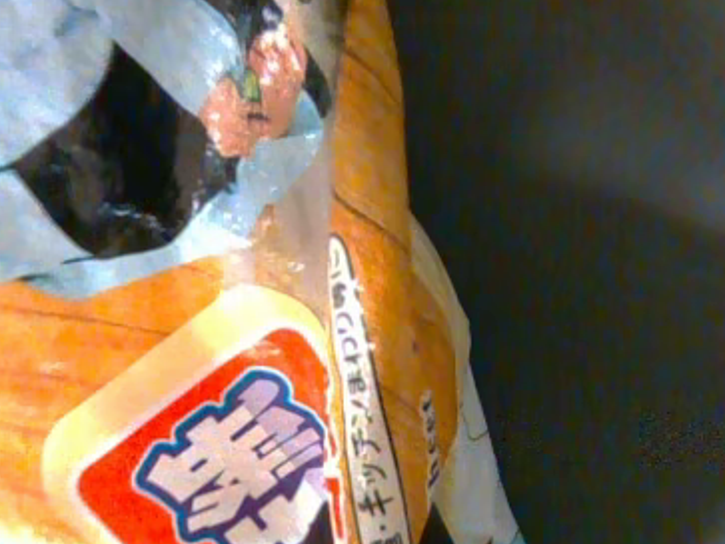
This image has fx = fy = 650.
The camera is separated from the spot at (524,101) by 4.7 in.
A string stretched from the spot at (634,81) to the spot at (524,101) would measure 0.8 in.
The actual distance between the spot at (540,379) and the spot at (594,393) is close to 0.4 in.
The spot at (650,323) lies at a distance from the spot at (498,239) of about 1.3 in.
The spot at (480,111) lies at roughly 4.8 in from the camera.
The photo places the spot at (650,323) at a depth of 4.9 in.
